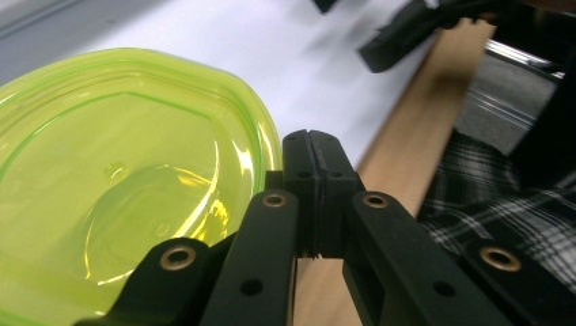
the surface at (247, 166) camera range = 15.3 cm
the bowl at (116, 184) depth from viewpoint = 14.7 cm
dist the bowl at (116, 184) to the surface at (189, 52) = 11.2 cm
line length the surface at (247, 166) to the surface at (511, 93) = 151.6 cm
